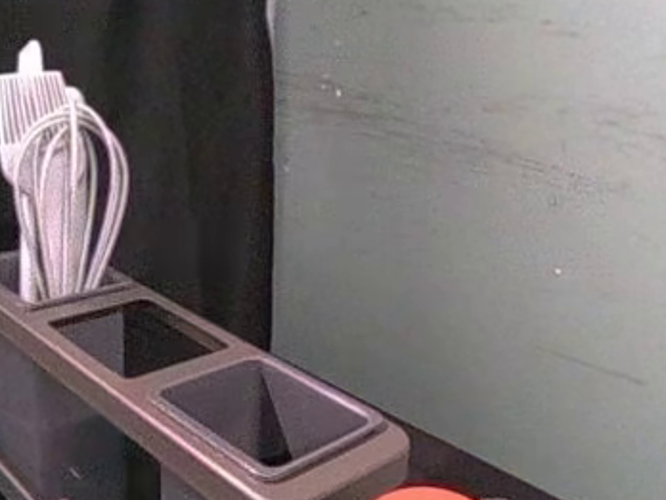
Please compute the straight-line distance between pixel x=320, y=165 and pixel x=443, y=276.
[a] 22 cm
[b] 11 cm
a
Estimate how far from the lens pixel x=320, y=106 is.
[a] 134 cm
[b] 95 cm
b
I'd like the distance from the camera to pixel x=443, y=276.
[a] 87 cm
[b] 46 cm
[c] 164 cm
a
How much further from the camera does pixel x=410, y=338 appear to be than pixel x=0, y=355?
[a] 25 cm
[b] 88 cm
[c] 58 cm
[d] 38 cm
c
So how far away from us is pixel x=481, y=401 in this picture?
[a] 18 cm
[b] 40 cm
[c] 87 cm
c
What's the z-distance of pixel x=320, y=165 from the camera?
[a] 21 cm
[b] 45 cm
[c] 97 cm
c
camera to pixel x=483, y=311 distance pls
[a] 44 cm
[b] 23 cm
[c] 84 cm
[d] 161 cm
c
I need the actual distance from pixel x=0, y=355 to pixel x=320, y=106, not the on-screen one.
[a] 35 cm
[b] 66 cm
b
